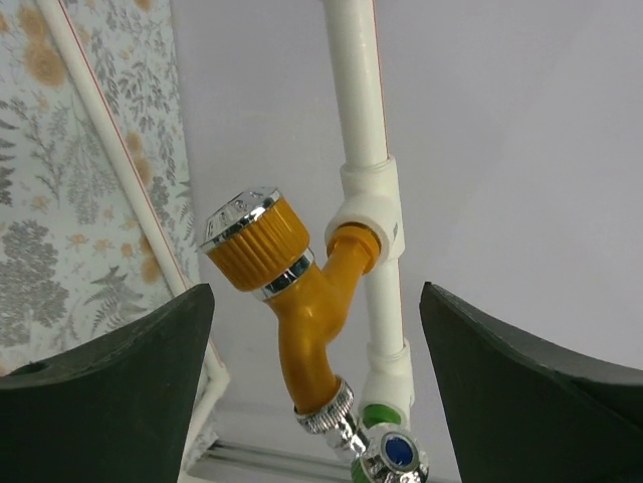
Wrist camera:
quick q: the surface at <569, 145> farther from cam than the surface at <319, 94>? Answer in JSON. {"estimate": false}
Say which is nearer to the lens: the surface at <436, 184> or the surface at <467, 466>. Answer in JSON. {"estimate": "surface at <467, 466>"}
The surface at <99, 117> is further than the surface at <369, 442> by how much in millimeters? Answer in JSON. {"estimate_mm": 291}
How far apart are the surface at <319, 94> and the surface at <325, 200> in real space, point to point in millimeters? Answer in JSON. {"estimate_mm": 161}
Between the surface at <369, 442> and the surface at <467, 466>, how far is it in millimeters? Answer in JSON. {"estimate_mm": 125}
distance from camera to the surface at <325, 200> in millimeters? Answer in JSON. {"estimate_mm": 622}
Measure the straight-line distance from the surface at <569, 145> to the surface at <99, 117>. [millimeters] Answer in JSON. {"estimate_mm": 608}
